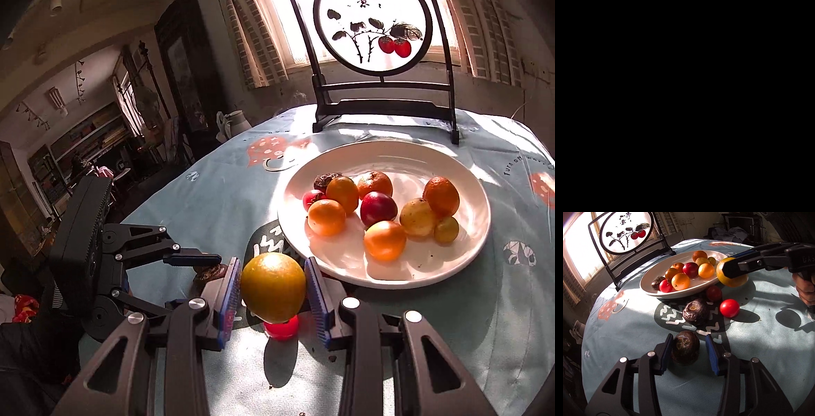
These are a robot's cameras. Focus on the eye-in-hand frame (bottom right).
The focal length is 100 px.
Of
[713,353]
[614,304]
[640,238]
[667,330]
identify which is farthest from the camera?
[640,238]

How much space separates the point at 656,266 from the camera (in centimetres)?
30.5

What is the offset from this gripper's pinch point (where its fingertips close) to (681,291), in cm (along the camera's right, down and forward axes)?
(-1.2, -6.8, 2.9)

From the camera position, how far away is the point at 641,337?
162 millimetres

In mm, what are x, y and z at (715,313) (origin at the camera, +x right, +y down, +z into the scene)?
(44, 3, 160)

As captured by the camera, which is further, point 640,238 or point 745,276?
point 640,238

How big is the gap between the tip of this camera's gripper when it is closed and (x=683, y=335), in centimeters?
1.4

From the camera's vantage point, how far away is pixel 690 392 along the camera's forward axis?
9.0 cm

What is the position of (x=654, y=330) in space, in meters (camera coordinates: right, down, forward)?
(-0.061, 0.034, 0.166)

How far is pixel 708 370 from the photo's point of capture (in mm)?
105

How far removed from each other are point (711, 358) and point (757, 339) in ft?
0.260

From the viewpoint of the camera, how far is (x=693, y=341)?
11.2cm

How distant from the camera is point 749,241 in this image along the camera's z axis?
644mm

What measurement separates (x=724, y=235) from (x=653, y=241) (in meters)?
0.837

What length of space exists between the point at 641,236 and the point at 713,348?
553 mm

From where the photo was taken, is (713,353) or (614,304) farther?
(614,304)

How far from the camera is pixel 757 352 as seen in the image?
0.098 metres

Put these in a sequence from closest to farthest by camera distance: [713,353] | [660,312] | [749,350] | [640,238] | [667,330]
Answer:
[713,353], [749,350], [667,330], [660,312], [640,238]

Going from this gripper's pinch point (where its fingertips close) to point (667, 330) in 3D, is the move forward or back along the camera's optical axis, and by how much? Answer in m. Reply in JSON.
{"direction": "forward", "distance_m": 0.029}

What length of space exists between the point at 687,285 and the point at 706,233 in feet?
4.740

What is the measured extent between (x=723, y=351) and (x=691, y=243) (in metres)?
0.638

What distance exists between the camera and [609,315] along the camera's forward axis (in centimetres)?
23.8

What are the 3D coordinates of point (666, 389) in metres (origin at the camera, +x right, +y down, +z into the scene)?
(-0.031, 0.106, 0.097)

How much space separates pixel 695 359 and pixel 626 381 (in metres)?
0.085

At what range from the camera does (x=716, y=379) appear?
0.308 ft

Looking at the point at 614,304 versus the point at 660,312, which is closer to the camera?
the point at 660,312

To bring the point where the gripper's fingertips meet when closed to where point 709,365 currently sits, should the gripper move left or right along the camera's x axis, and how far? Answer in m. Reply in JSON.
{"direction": "right", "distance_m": 0.027}
